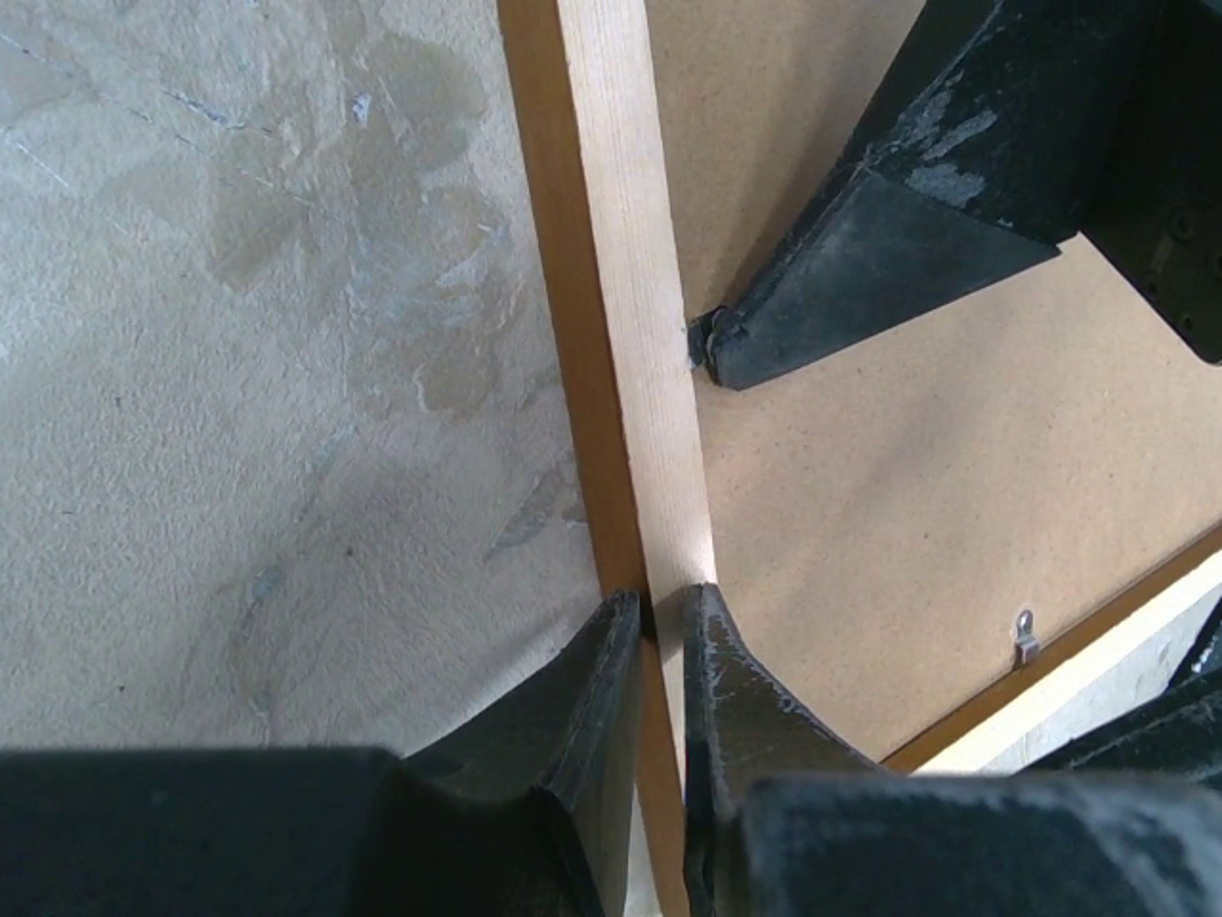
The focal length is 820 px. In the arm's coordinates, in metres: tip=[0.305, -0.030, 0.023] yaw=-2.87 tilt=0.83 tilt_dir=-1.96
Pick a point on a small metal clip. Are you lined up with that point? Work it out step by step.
Small metal clip: pixel (1026, 640)
Going straight down, the gripper lands at: (631, 584)
Error right in the image: about 0.128 m
Error up in the image: about -0.042 m
Image right, in the arm's axes = (cos(yaw), sin(yaw)) = (cos(-2.87), sin(-2.87)) = (-0.963, -0.268)
Image up, in the arm's axes = (-sin(yaw), cos(yaw)) = (0.268, -0.963)
Move = error right * image right + error up * image up = 0.128 * (-0.963, -0.268) + (-0.042) * (0.268, -0.963) = (-0.135, 0.006) m
Goal = tip + move = (0.305, -0.030) + (-0.135, 0.006) = (0.170, -0.024) m
Distance to move = sqrt((-0.135)^2 + 0.006^2) = 0.135 m
Lined up (within 0.02 m)? 0.135 >= 0.02, so no
